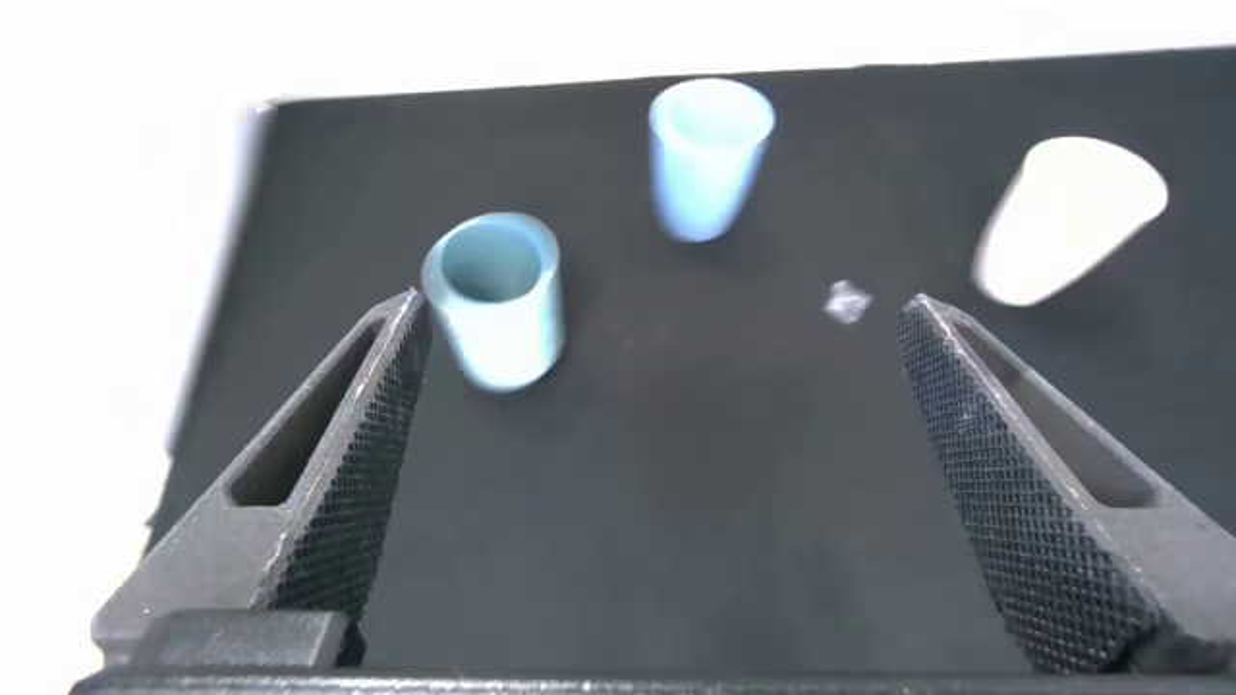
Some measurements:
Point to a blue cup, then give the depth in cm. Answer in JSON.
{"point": [705, 157], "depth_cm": 41.2}

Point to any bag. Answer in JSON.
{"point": null}

